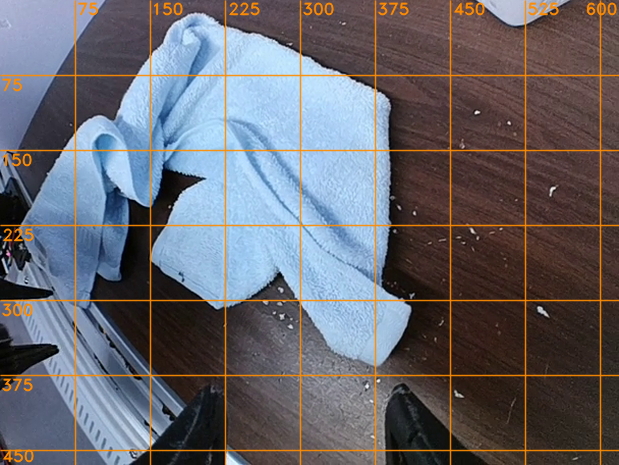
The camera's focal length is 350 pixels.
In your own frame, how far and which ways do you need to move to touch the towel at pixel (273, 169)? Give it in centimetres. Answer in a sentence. Move 1.7 centimetres left, 3.2 centimetres up and 13.5 centimetres forward.
